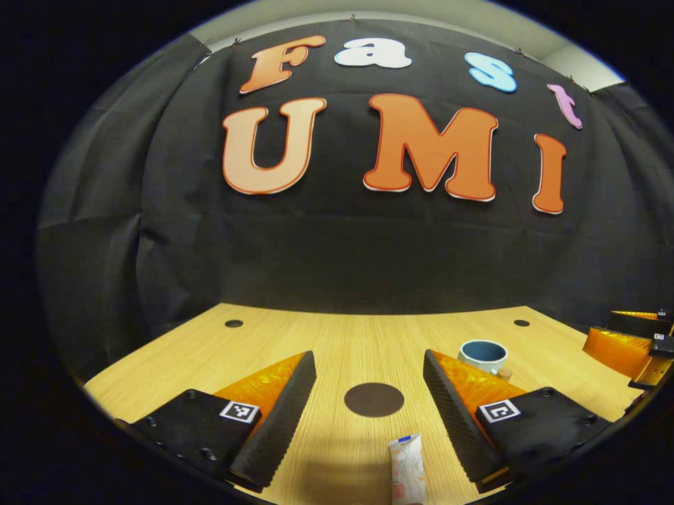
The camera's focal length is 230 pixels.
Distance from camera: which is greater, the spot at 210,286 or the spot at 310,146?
The spot at 210,286.
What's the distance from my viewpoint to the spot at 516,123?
About 43.7 cm.
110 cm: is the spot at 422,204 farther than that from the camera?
Nope.
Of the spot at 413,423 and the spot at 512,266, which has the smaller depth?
The spot at 413,423.
